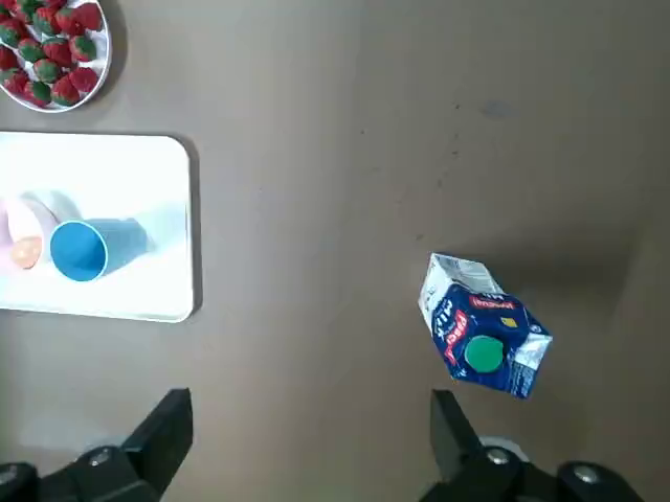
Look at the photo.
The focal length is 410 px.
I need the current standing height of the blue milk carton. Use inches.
7.5 inches
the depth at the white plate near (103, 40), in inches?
20.6 inches
